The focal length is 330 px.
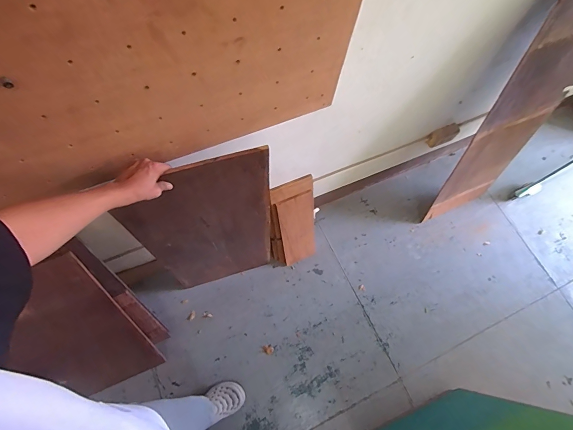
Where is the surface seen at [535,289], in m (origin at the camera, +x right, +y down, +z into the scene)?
(1.198, 0.359, 1.589)

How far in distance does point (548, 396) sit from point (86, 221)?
1802 mm

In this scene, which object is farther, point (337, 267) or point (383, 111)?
point (337, 267)

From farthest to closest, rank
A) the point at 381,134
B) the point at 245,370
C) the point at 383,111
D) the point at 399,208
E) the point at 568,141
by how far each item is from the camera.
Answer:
the point at 568,141, the point at 399,208, the point at 245,370, the point at 381,134, the point at 383,111

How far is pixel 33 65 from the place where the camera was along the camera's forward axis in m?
0.452

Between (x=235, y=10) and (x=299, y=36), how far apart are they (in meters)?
0.144

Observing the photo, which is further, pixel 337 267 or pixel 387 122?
pixel 337 267

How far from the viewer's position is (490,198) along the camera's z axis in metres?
1.755

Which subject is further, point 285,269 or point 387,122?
point 285,269

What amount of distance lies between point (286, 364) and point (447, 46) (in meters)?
1.263

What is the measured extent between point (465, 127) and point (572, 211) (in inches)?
33.09

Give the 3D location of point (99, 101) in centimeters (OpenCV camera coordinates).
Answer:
(-31.0, -18.8, 54.9)

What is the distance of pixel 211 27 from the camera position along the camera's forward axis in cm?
51.9

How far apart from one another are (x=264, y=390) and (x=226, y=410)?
168 mm

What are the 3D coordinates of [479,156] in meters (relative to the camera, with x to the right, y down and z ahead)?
(0.776, -0.234, 1.328)

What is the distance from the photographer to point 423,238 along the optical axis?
1643mm

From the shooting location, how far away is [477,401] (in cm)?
113.4

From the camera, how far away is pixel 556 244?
1681mm

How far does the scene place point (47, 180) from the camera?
651mm

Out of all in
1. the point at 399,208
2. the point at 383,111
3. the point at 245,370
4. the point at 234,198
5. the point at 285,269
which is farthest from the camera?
the point at 399,208

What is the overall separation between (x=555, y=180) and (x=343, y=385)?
5.119 feet

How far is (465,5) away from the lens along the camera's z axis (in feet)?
2.561

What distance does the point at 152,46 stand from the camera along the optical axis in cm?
50.3
